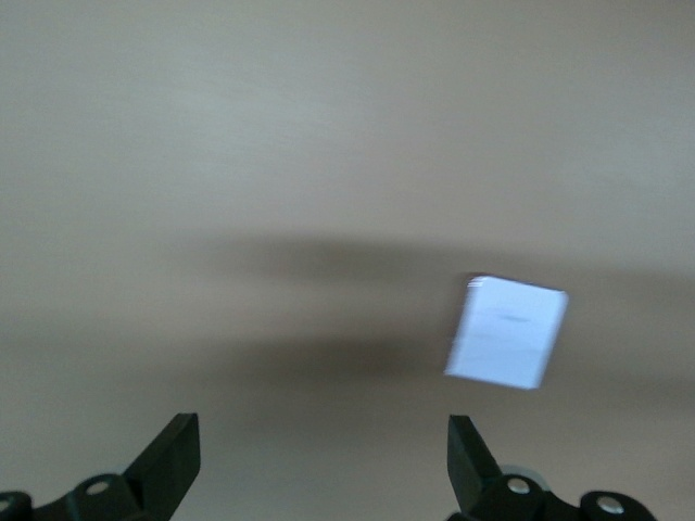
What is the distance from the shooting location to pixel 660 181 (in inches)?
13.13

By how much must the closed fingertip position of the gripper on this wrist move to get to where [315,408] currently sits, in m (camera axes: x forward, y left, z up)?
(0.177, 0.018, -0.054)

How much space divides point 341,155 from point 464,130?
93 millimetres

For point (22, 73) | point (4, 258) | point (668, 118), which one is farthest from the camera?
point (668, 118)

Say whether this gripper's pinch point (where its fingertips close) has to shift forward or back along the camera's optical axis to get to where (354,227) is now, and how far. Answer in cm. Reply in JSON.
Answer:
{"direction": "forward", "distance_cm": 15.1}

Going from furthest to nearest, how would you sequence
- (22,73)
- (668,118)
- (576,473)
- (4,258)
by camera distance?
(576,473)
(668,118)
(4,258)
(22,73)

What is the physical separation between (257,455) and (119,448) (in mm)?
108

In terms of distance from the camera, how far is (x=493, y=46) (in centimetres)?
29.9

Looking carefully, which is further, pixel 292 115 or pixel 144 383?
pixel 144 383

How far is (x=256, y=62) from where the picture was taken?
28.5 centimetres

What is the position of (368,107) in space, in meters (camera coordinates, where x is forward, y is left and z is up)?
(0.299, -0.013, 0.112)

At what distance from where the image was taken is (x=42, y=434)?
321 millimetres

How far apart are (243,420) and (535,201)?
0.289m

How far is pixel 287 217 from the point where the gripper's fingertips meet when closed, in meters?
0.178

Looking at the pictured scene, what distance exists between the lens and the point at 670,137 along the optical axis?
12.86 inches

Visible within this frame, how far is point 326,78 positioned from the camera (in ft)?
0.959

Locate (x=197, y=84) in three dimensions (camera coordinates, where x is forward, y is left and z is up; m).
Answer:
(0.284, 0.104, 0.123)

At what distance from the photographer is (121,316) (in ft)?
1.016

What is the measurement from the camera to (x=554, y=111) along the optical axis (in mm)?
313

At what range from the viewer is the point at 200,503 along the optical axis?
347 millimetres

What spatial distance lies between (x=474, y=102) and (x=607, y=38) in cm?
10.9

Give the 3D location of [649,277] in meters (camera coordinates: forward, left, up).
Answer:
(0.350, -0.251, -0.010)

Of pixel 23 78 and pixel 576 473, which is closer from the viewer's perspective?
pixel 23 78

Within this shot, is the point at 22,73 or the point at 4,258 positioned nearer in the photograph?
the point at 22,73

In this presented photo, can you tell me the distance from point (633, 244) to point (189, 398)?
379mm

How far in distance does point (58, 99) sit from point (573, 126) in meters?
0.366

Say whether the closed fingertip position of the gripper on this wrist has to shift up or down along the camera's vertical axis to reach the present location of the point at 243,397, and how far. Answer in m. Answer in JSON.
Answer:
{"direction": "down", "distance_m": 0.043}
